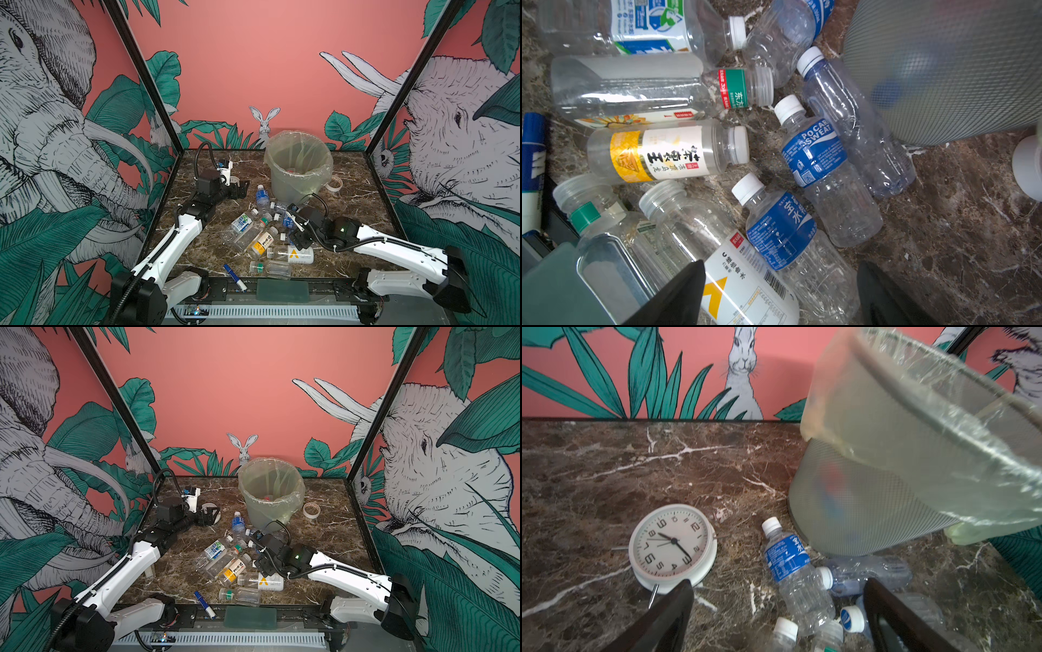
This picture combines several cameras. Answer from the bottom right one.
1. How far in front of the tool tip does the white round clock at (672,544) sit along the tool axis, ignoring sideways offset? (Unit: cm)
roughly 13.2 cm
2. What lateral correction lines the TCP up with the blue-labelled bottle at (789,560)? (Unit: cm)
right 2.2 cm
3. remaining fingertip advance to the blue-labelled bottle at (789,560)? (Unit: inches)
roughly 5.2 in
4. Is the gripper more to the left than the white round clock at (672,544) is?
no
